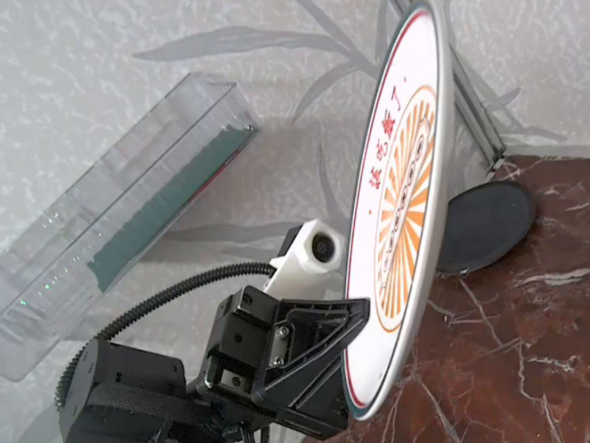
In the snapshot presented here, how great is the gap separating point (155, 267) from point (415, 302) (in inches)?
20.95

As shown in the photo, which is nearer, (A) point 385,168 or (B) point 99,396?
(A) point 385,168

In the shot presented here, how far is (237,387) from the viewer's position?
31.3cm

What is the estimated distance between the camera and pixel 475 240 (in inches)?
27.00

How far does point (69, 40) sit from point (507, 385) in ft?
1.947

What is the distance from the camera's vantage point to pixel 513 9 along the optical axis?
2.075ft

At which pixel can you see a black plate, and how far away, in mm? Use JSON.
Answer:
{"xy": [484, 225], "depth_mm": 695}

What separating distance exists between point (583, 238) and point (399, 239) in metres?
0.443

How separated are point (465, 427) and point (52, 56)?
23.03 inches

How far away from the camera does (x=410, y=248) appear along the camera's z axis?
216 millimetres

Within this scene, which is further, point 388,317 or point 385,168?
point 385,168

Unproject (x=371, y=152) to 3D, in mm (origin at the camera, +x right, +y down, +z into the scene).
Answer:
(51, -40, 318)

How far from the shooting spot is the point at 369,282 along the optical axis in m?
0.292

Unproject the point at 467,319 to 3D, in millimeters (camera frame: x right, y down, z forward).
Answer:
(228, 120, 611)

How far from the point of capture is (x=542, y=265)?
0.578 meters

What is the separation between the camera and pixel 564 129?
702mm

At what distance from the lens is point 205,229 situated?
27.58 inches

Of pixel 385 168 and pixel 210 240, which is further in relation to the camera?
pixel 210 240
